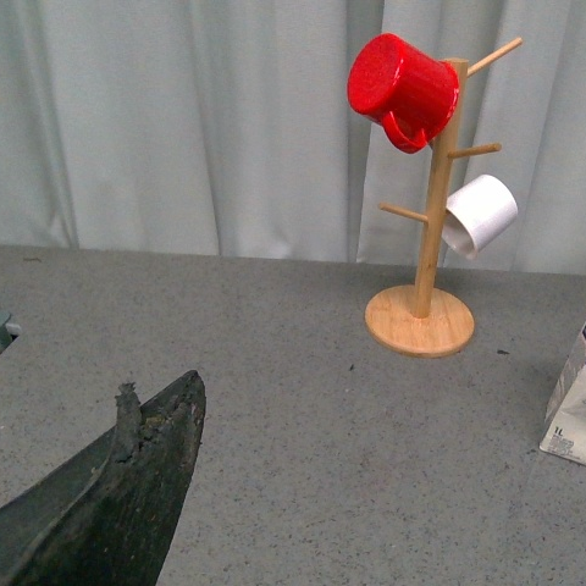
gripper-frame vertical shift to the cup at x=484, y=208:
down 0.102 m
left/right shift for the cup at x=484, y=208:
right 0.119 m
